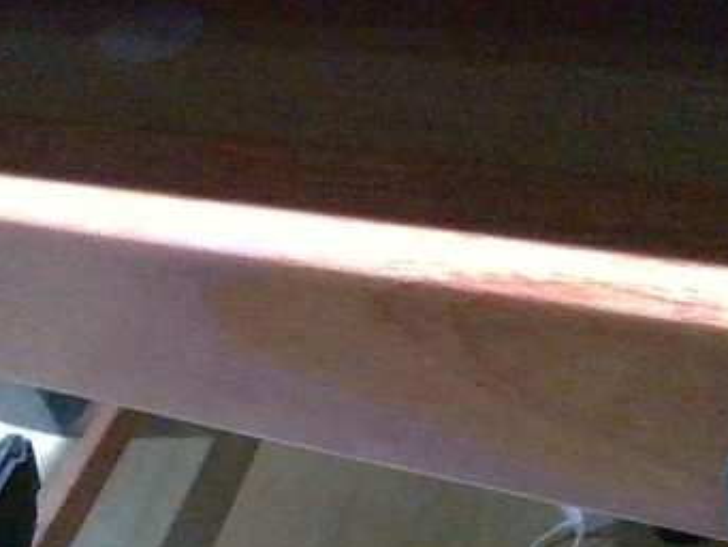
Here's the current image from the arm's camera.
(1) At what distance from the camera does the spot at (122, 195) appear? Roughly is fine.
Solution: about 11 centimetres
(2) I want to know how far the spot at (607, 424) is from the spot at (270, 219). Roughly is fine.
Solution: about 5 centimetres
(3) Distance of the spot at (7, 518) from the lens? Roughly is fine.
Solution: about 9 centimetres
